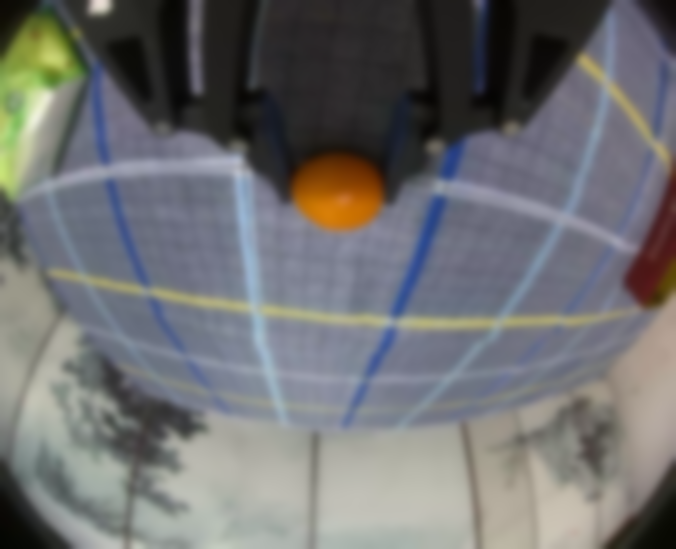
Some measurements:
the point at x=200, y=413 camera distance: 56 centimeters.
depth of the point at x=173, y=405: 54 centimeters.
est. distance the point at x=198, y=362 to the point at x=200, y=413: 50 centimeters.
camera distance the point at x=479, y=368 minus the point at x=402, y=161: 18 centimeters.
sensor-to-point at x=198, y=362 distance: 25 centimeters.
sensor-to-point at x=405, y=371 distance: 25 centimeters.
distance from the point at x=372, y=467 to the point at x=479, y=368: 58 centimeters.
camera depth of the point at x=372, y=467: 58 centimeters.
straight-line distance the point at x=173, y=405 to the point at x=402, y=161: 80 centimeters.
